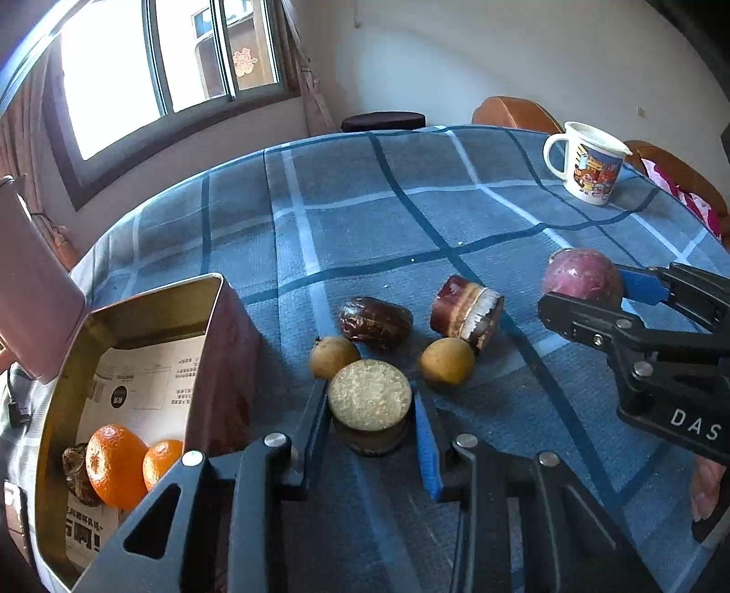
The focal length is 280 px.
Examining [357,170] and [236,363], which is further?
[357,170]

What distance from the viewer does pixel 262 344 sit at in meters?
0.166

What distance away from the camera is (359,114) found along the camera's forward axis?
201.9cm

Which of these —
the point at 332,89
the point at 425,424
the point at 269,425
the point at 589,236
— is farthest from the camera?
the point at 332,89

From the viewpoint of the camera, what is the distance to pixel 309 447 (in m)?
0.078

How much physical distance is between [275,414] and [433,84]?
254.1 cm

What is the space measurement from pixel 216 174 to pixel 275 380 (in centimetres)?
27.2

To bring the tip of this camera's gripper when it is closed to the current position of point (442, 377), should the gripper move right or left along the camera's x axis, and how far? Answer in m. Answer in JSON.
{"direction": "right", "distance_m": 0.034}

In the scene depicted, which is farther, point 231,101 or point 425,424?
point 231,101

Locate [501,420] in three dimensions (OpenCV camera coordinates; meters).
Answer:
(0.065, 0.051, 0.118)

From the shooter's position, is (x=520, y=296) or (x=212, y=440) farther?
(x=520, y=296)

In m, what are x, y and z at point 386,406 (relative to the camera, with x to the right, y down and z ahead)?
(0.007, 0.035, 0.103)

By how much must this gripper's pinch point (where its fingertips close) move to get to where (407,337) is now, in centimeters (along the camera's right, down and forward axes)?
(2.1, -2.3, 1.4)

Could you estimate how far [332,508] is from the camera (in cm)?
9.9

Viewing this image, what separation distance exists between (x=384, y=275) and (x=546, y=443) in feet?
0.483

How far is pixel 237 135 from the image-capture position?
4.101ft

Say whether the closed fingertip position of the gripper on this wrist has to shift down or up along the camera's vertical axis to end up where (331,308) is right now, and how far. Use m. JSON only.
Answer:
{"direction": "up", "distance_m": 0.039}

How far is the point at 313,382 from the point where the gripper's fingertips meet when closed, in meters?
0.031

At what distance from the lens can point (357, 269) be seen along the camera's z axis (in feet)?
0.659

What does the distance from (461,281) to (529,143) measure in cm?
34.6

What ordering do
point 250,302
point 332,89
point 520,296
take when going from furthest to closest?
point 332,89, point 250,302, point 520,296

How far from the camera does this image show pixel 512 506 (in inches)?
3.51

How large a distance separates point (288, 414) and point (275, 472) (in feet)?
0.215

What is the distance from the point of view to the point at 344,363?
128 mm

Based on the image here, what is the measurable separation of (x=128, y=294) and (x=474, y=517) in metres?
0.332

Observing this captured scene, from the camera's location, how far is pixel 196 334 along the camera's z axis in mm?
171

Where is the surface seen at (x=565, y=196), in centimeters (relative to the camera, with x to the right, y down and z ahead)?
(26.3, -15.6, 27.9)
